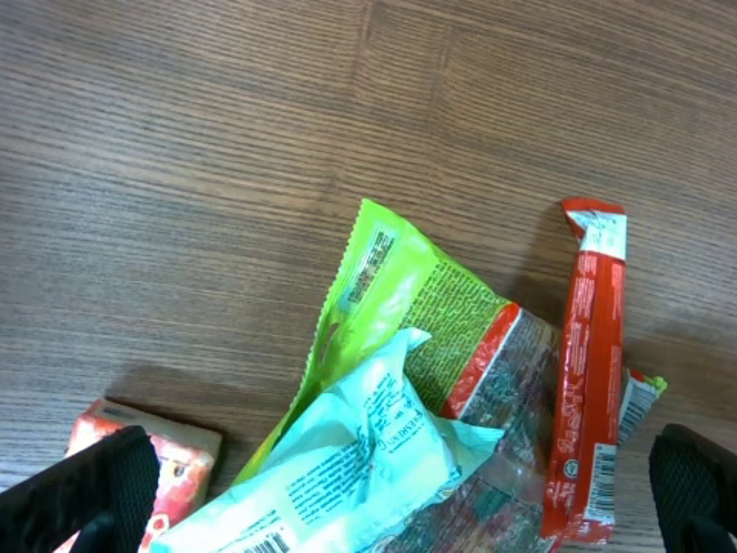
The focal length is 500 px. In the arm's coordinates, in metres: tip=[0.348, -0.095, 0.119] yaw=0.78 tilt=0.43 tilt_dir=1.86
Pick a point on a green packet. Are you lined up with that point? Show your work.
Green packet: at (403, 286)
Going straight down, the gripper lands at: (344, 335)
Gap right in the picture ~ 0.024 m
Gap up in the picture ~ 0.021 m
Picture right, in the arm's axes = (cos(yaw), sin(yaw)) = (cos(0.78), sin(0.78)) = (0.711, 0.703)
Picture up, in the arm's axes = (-sin(yaw), cos(yaw)) = (-0.703, 0.711)
Move = gap right * picture right + gap up * picture up = 0.024 * (0.711, 0.703) + 0.021 * (-0.703, 0.711) = (0.002, 0.032) m
New position = tip + move = (0.348, -0.095) + (0.002, 0.032) = (0.350, -0.063) m
Length of the move = sqrt(0.002**2 + 0.032**2) = 0.032 m
Lined up (within 0.02 m)? 0.032 >= 0.02, so no
